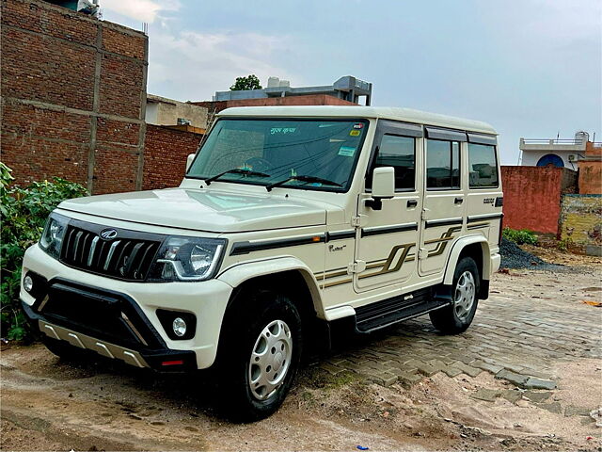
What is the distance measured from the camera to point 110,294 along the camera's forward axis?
3850mm

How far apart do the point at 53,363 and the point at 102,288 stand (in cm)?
179

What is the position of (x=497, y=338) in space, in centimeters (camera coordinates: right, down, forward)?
(243, 139, 750)

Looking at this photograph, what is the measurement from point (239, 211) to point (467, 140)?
382 centimetres

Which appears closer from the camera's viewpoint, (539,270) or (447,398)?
(447,398)

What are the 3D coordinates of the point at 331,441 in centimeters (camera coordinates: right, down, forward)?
(21, 146, 412)

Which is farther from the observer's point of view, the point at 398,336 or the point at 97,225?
the point at 398,336

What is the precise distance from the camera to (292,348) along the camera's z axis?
14.7ft

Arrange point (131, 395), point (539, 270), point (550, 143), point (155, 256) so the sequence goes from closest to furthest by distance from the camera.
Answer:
point (155, 256) < point (131, 395) < point (539, 270) < point (550, 143)

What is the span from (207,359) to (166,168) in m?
21.0

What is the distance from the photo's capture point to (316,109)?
5.59m

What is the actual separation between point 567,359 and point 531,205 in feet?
58.0

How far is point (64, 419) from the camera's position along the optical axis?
13.4 ft

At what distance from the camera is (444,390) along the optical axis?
5.50 m

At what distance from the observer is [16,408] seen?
168 inches

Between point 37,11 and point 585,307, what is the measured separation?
709 inches

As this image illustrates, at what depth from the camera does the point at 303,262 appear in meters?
4.51

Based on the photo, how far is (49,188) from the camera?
22.4ft

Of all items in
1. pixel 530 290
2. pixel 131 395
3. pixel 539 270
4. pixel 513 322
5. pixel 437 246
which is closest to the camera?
pixel 131 395

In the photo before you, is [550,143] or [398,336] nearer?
[398,336]

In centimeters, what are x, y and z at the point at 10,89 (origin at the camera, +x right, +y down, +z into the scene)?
(-908, -425, 1895)

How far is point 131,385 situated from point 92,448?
1147 millimetres

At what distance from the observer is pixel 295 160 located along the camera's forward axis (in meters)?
5.37
